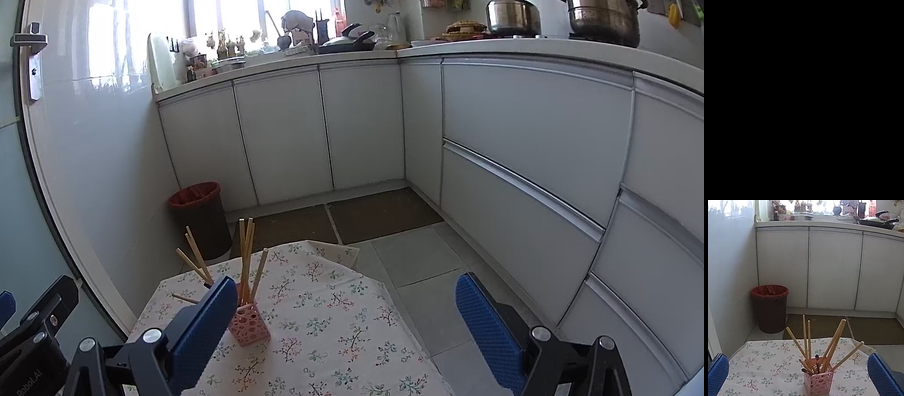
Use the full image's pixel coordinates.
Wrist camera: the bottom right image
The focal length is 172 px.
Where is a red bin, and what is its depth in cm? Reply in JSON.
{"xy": [770, 308], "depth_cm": 114.7}
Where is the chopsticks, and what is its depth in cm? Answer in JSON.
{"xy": [831, 349], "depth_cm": 48.5}
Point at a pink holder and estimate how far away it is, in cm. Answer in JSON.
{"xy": [818, 383], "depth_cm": 45.6}
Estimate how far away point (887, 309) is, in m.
1.39
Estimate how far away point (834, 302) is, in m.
1.40
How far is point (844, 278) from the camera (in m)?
1.30
